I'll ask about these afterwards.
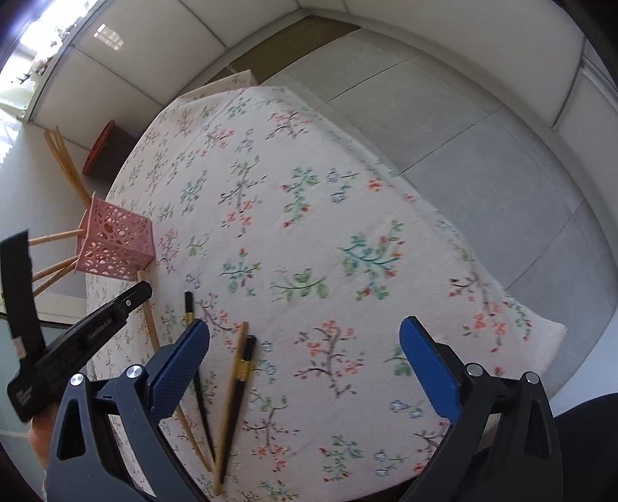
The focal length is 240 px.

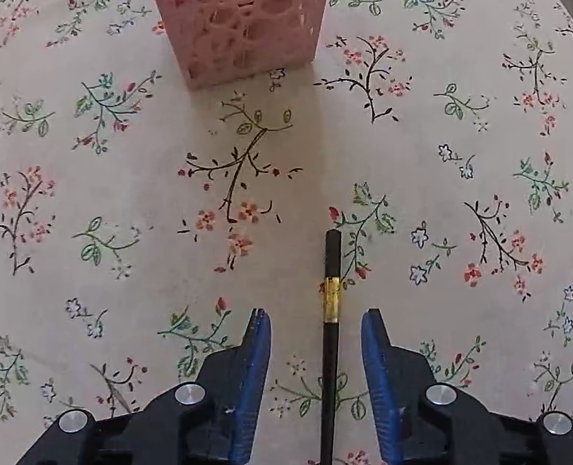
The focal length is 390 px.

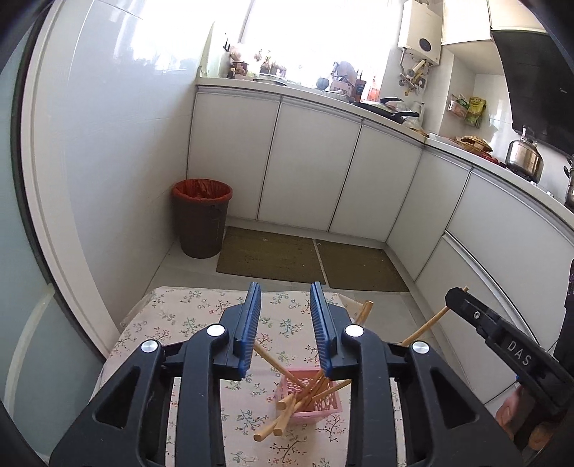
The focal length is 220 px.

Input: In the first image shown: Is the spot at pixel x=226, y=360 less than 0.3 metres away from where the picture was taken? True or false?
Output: true
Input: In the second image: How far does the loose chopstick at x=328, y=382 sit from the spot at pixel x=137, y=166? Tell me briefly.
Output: Roughly 0.135 metres.
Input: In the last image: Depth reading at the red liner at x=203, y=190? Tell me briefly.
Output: Somewhere near 0.978 metres.
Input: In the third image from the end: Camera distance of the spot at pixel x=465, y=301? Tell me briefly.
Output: Maybe 0.124 metres.
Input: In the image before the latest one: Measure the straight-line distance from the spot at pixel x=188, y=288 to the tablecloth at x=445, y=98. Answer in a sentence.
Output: That's roughly 0.166 metres.
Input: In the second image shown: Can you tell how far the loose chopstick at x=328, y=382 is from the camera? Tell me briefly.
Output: Depth: 0.166 metres.
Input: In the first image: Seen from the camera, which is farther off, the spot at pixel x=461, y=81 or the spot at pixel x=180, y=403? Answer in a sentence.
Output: The spot at pixel x=461, y=81 lies farther out.
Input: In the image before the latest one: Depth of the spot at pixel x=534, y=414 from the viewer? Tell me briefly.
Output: Looks like 0.168 metres.
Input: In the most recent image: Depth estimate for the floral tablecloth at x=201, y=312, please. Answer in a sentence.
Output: That's 0.419 metres.
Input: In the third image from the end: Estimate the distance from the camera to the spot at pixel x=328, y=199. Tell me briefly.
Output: Roughly 0.178 metres from the viewpoint.
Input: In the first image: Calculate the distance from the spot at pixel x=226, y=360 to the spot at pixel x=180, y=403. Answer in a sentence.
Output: I get 0.102 metres.
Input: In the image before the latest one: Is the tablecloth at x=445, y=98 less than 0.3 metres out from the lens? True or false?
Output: true
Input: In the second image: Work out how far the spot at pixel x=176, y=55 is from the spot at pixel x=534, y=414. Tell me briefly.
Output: About 0.260 metres.
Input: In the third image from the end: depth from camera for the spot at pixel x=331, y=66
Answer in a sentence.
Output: It's about 0.563 metres away.
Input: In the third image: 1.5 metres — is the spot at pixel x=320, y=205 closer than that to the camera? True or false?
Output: true
